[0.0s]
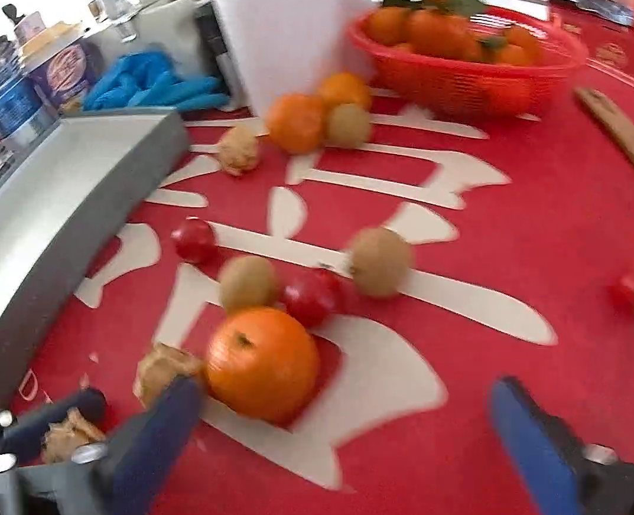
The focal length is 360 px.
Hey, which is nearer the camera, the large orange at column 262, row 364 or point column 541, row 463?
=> point column 541, row 463
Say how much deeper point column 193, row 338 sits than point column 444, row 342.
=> about 2.1cm
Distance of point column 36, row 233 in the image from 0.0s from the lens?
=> about 21.1cm
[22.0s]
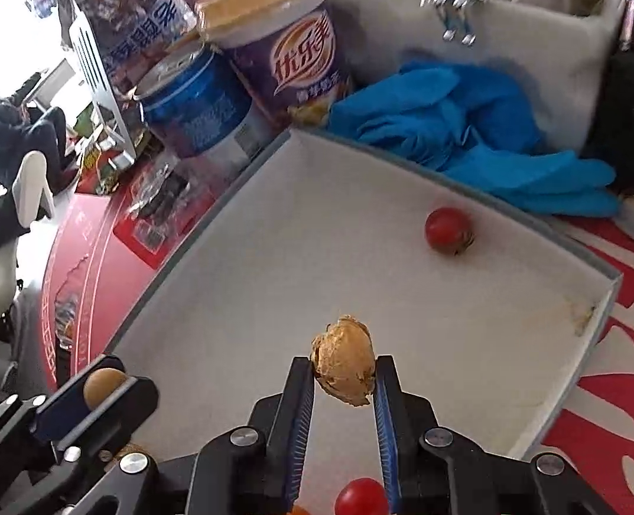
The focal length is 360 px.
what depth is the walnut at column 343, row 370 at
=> about 10.8cm
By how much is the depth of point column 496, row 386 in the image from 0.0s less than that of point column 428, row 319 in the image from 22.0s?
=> 6.8cm
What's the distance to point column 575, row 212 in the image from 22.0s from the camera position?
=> about 14.6cm
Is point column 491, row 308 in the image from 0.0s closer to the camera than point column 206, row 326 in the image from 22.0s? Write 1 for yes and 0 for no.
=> 1
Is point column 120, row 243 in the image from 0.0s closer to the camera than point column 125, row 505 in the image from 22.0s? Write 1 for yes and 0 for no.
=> 0
